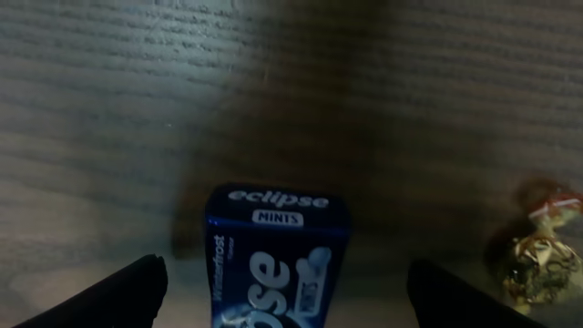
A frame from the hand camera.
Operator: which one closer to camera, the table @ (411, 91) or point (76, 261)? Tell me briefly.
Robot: The table @ (411, 91) is in front.
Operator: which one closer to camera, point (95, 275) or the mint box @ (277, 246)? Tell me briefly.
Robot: The mint box @ (277, 246) is in front.
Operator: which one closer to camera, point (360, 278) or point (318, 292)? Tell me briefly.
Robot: Point (318, 292) is in front.
